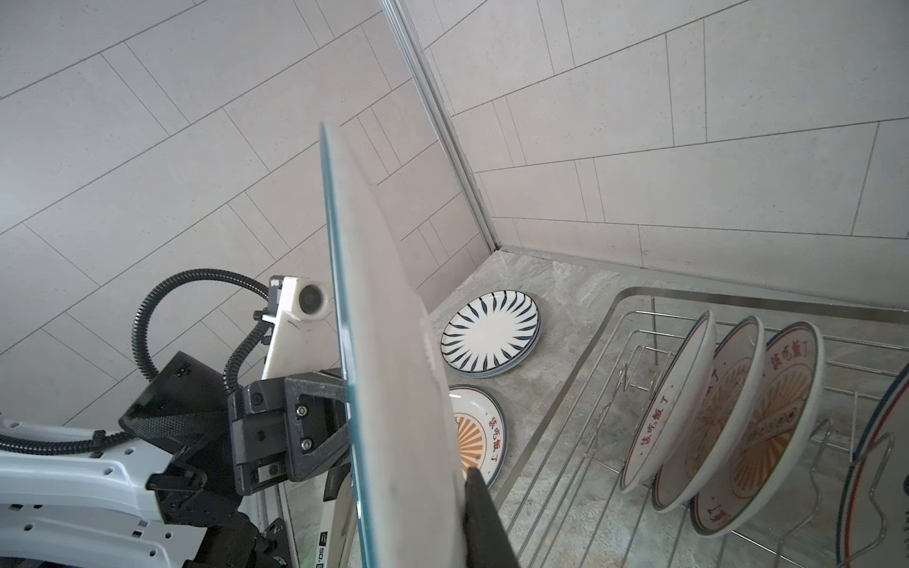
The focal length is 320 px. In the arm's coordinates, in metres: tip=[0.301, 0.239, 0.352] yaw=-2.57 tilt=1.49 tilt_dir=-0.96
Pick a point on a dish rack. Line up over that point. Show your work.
Dish rack: pixel (573, 521)
Going straight down, the gripper lands: below the image
Error right in the image ≈ 0.011 m
Error up in the image ≈ 0.128 m
Image right, in the arm's axes = (cos(yaw), sin(yaw)) = (cos(-2.57), sin(-2.57)) = (-0.841, -0.541)
Image up, in the arm's axes = (-sin(yaw), cos(yaw)) = (0.541, -0.841)
Move = error right × image right + error up × image up = 0.011 × (-0.841, -0.541) + 0.128 × (0.541, -0.841) = (0.060, -0.114) m
Goal = tip + move = (0.301, 0.239) + (0.060, -0.114) = (0.361, 0.125) m
Distance to move = √(0.060² + (-0.114)²) = 0.129 m
Lined up before the move (within 0.02 m)? 0.129 ≥ 0.02, so no
